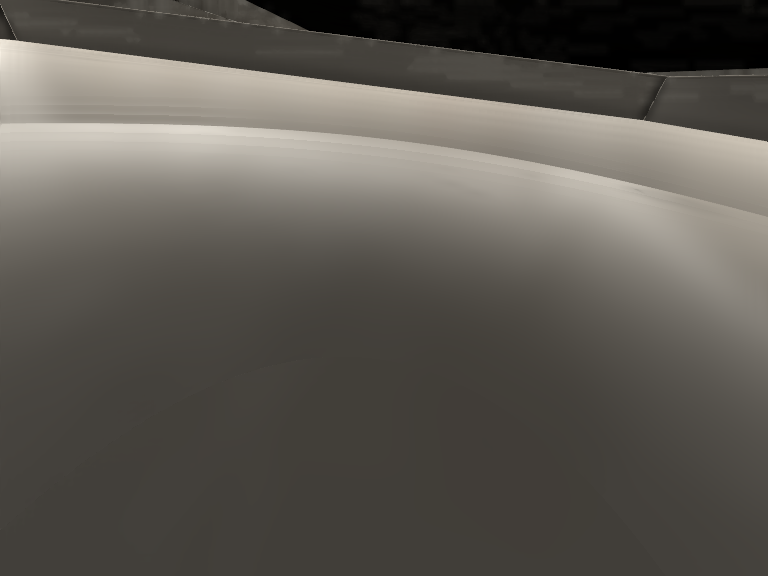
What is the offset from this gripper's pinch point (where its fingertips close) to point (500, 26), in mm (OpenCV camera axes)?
(143, -321, 228)

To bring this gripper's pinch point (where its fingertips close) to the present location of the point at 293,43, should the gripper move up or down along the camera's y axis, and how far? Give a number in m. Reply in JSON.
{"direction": "up", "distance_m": 0.062}

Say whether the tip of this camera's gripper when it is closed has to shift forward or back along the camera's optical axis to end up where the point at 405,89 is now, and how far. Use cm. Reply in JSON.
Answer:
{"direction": "back", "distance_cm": 5.4}

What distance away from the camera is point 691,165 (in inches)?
0.88

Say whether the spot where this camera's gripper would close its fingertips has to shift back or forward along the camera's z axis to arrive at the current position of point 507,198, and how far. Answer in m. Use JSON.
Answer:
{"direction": "back", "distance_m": 0.114}

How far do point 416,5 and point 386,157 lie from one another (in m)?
0.40

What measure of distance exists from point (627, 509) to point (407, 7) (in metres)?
0.49

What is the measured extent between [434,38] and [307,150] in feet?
2.25

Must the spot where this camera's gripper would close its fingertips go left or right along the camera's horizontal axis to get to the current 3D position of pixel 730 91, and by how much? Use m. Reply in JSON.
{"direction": "right", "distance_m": 0.083}

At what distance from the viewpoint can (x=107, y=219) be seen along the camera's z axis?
31mm

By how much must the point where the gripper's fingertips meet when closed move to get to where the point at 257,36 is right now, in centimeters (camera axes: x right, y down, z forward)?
(-5.7, -6.4, -5.9)

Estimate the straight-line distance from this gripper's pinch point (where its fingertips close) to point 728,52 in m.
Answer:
0.55

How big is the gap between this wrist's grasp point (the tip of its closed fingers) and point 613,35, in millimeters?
439

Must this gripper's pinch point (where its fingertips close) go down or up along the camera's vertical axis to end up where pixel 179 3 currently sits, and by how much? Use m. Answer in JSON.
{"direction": "up", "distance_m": 0.265}

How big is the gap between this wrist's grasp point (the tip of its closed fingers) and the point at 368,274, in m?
0.14

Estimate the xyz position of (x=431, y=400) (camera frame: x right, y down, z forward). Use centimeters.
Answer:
(0.5, 1.1, 2.9)

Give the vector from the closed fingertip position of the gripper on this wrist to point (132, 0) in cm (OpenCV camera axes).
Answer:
(-22.8, -22.1, 8.9)

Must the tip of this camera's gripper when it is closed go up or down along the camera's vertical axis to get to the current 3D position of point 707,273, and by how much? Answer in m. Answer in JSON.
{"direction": "down", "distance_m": 0.025}

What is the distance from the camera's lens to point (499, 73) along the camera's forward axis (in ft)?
0.35

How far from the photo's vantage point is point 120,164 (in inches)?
1.80
